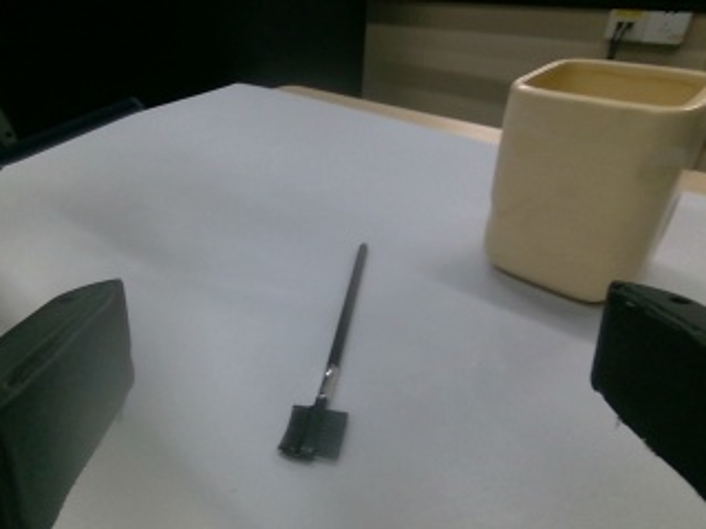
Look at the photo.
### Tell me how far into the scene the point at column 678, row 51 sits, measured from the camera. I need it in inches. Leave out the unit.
48.1

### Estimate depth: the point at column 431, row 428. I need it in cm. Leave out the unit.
20.7

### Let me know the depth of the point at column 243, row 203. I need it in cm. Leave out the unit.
38.0

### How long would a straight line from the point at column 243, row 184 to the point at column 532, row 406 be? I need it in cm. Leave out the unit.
29.1

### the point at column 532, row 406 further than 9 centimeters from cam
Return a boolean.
True

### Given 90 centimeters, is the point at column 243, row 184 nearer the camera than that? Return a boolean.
True

